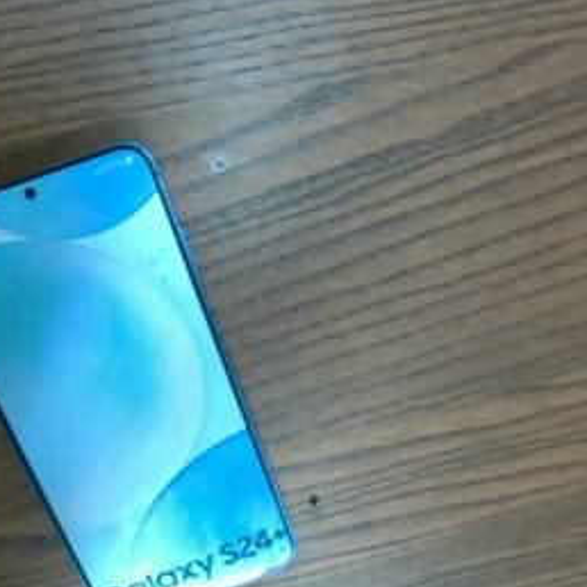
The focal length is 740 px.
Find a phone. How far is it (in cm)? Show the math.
Pixel: (58, 258)
Endpoints: (8, 428), (220, 347)
Span in the image = √((220 − 8)² + (428 − 347)²) = 227 px
True span ≈ 7.3 cm
Depth = focal length × true span / span in the image = 740 × 7.3 / 227 = 23.8 cm
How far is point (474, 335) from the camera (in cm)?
27.4
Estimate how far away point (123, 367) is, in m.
0.24
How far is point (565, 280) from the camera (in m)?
0.28
